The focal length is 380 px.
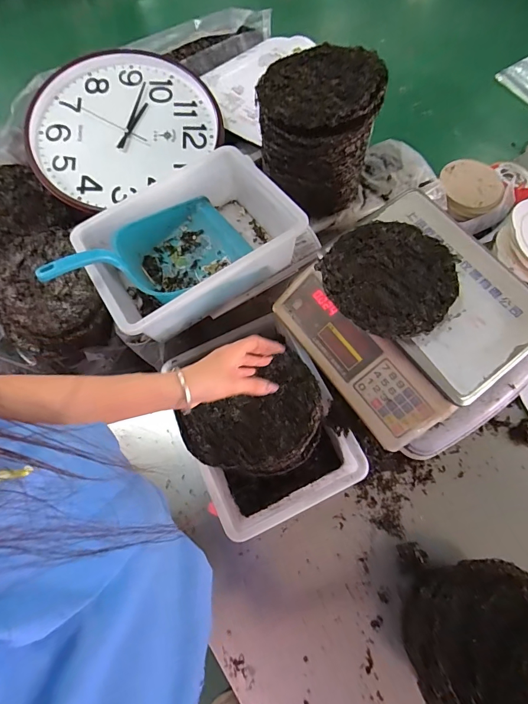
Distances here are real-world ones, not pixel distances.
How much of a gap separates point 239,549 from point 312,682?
25.1cm

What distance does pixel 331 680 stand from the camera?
66.9 centimetres

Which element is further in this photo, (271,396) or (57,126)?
(57,126)

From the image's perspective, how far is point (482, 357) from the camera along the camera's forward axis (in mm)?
554

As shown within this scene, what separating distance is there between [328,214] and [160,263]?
358mm

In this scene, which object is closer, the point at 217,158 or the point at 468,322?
the point at 468,322

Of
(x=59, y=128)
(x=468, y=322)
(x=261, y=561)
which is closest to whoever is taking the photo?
(x=468, y=322)

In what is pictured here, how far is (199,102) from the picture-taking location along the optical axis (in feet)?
2.831

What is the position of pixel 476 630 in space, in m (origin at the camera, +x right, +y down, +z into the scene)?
(0.267, 0.349, 0.472)

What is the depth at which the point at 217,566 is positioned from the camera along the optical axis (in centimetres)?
73.0

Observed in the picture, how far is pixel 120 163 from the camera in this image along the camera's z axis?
0.820 meters

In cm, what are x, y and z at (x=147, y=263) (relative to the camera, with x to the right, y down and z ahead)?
(-23.7, -18.1, 76.4)

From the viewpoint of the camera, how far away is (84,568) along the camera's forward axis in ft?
0.773

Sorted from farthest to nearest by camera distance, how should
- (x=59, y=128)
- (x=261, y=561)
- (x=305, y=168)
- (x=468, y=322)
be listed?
1. (x=59, y=128)
2. (x=261, y=561)
3. (x=305, y=168)
4. (x=468, y=322)

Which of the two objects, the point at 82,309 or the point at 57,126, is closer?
the point at 82,309

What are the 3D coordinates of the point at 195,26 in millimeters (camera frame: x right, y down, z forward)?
(-191, -904, 1044)

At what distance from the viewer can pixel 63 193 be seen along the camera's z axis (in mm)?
799

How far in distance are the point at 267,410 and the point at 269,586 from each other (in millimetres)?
382

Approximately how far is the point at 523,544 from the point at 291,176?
824 millimetres

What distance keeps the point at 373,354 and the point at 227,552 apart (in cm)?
48.1

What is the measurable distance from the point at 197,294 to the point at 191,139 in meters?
0.453

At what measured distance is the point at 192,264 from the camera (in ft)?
2.444

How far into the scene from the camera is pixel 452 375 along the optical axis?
546 mm
